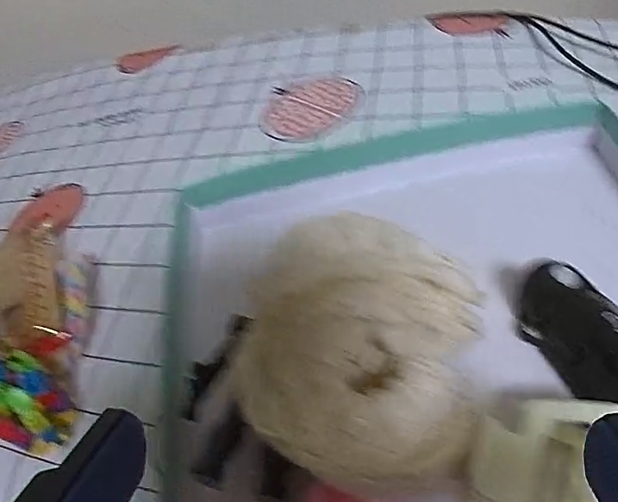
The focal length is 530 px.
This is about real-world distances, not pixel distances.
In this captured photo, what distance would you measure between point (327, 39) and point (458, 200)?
0.714 feet

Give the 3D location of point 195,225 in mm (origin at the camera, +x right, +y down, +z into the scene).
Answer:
(-60, -13, 274)

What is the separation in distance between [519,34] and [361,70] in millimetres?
128

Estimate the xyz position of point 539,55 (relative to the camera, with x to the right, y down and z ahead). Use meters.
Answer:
(0.163, -0.142, 0.337)

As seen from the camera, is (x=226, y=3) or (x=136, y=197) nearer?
(x=136, y=197)

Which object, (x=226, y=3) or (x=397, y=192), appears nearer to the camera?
(x=397, y=192)

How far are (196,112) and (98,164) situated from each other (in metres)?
0.08

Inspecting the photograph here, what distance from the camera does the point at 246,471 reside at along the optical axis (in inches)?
7.61

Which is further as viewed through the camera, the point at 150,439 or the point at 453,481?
the point at 150,439

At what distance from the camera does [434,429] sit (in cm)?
15.4

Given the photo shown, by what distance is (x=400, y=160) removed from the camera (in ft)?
0.88

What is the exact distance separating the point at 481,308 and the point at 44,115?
1.400 ft

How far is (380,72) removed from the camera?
1.172 ft

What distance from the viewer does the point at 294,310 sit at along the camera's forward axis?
0.16m

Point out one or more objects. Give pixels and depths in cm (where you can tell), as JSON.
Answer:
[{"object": "green-rimmed white tray", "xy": [395, 155], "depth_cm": 26.6}, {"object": "black toy car", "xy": [593, 341], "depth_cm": 16.5}, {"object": "cream lace scrunchie", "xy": [360, 341]}]

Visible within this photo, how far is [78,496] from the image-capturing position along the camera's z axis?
0.255 feet

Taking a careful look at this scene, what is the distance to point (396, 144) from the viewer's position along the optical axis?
26.3 centimetres

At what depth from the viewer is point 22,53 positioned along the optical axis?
0.53 m
